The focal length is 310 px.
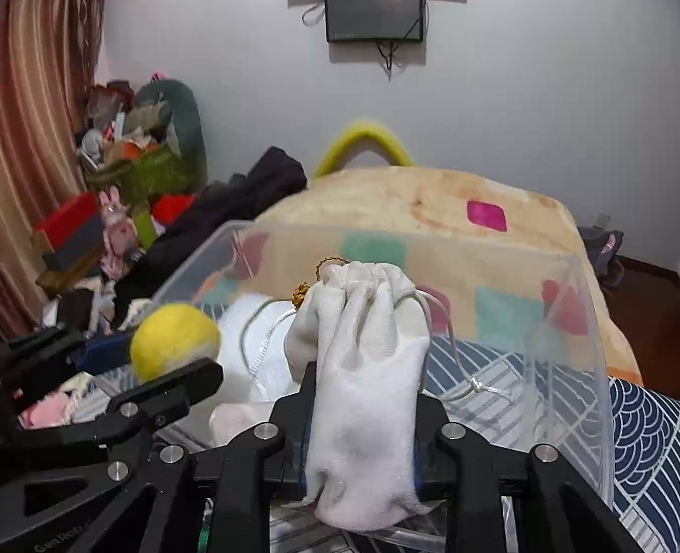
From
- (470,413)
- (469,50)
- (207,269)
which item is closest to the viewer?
(470,413)

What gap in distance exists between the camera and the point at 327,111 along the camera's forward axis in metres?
1.28

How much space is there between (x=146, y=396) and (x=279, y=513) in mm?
104

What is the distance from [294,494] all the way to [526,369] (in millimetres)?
178

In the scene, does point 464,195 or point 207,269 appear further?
point 464,195

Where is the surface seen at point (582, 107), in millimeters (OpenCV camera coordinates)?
(1049, -775, 898)

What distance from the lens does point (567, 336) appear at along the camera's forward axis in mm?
138

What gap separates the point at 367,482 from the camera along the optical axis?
0.07 meters

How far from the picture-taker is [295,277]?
23.2 cm

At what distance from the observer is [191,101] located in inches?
50.91

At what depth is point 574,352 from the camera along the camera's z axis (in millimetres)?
123

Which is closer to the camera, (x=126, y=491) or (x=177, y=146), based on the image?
(x=126, y=491)

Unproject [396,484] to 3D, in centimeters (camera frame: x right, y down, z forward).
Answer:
(1.4, 5.4, 6.7)

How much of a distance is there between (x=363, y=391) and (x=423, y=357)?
0.085ft

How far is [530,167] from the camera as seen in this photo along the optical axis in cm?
117.3

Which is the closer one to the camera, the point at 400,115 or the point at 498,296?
the point at 498,296

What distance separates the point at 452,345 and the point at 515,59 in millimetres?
1348

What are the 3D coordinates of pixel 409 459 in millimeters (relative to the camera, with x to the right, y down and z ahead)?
(19, 49, 72)

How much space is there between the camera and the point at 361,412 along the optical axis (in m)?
0.08

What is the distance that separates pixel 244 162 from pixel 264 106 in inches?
13.46

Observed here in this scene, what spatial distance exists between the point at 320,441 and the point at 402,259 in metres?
0.14

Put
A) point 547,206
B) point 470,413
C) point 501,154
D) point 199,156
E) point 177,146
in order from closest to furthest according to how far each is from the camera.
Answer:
point 470,413, point 547,206, point 501,154, point 177,146, point 199,156

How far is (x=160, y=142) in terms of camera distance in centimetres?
130.3
